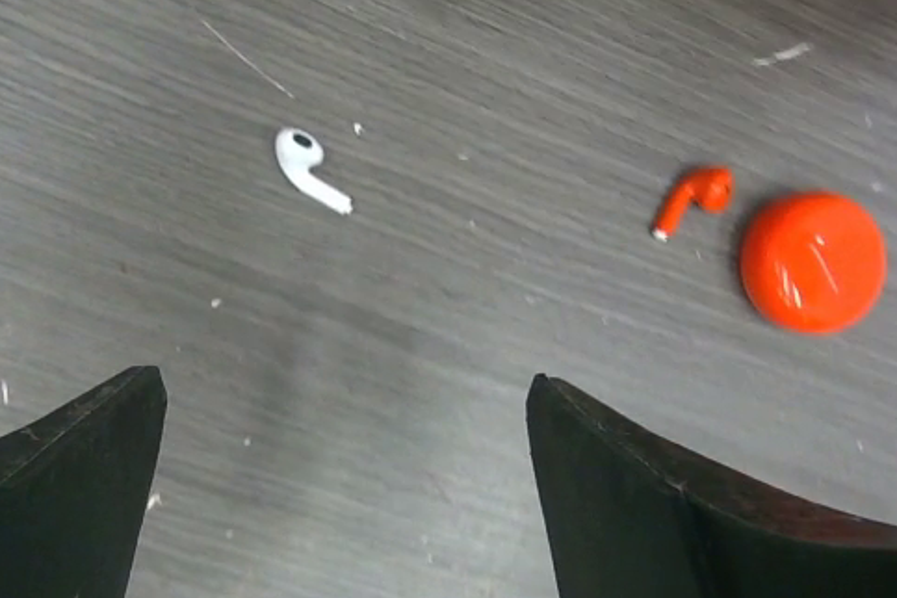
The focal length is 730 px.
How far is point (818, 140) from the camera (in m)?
0.263
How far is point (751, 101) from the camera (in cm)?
25.8
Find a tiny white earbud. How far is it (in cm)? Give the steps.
Pixel: (298, 149)
Opposite edges: (284, 128), (329, 207)
Size in pixels = √((329 − 284)² + (207 − 128)²) = 91 px
Actual size ≈ 2.8 cm
Distance from the camera = focal length × actual size ÷ size in pixels = 730 × 2.8 ÷ 91 = 22.5 cm
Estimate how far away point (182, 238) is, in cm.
22.8
